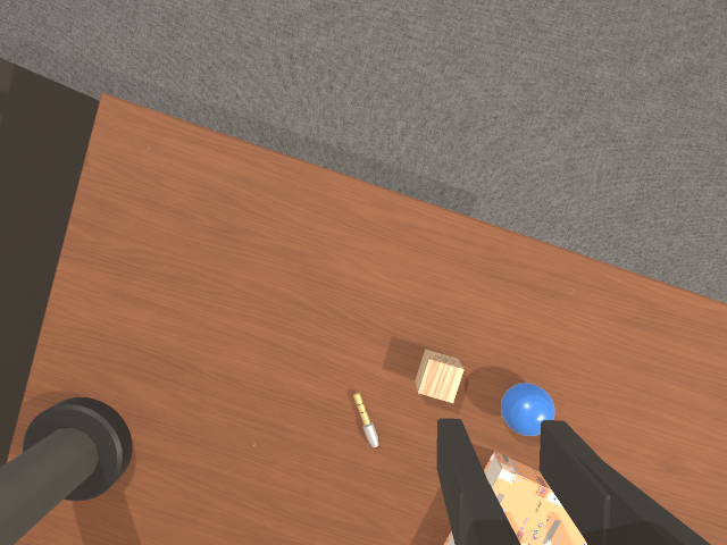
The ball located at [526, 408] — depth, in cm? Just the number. 36.9
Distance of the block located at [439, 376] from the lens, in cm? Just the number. 37.9
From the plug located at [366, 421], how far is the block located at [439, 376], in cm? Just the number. 8.1
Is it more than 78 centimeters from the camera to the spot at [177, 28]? yes
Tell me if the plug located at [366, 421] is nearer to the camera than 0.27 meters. no
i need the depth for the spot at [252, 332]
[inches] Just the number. 16.1
